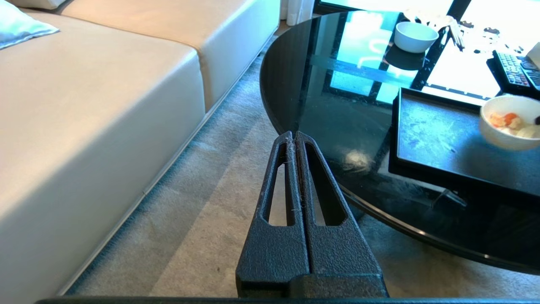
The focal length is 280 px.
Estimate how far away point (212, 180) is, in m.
1.015
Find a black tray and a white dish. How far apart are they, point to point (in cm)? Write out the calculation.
Black tray: at (443, 154), depth ≈ 52.5 cm
White dish: at (415, 37), depth ≈ 85.6 cm
Difference in the image plane ≈ 39.1 cm
Depth difference = 85.6 - 52.5 = 33.1 cm
Straight-line distance = √(difference in the image plane² + depth difference²) = √(39.1² + 33.1²) = 51.2 cm
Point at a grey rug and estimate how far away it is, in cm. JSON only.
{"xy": [169, 256], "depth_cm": 81.6}
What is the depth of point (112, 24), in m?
0.914
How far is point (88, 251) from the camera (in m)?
0.636
